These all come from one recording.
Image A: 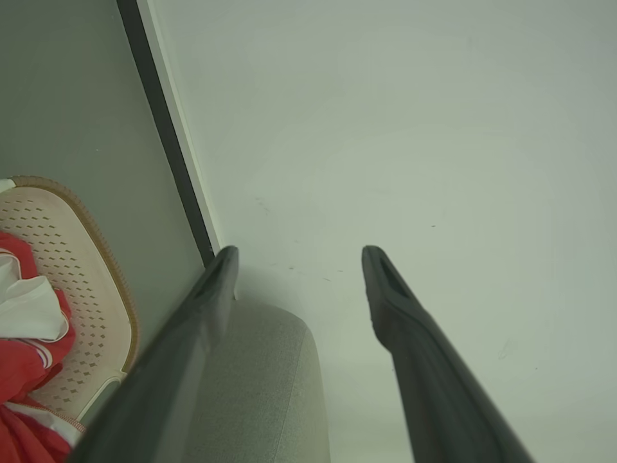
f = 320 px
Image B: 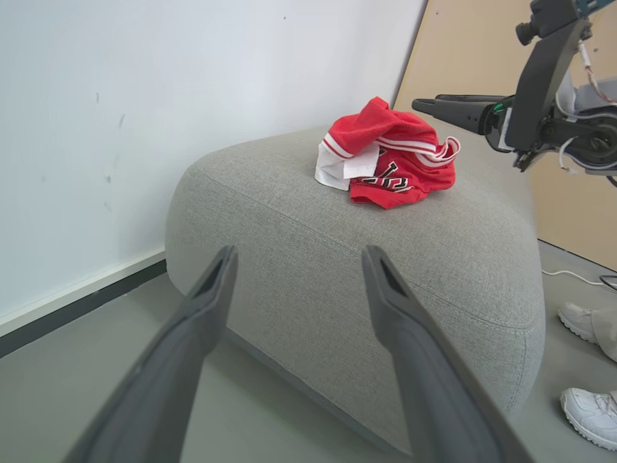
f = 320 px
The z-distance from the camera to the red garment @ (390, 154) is 44 centimetres.
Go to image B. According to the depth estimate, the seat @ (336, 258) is 38 centimetres from the camera.
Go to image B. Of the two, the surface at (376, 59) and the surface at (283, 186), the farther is the surface at (376, 59).
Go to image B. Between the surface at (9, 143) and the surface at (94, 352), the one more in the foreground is the surface at (9, 143).
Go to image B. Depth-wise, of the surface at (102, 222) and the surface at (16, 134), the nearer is the surface at (16, 134).
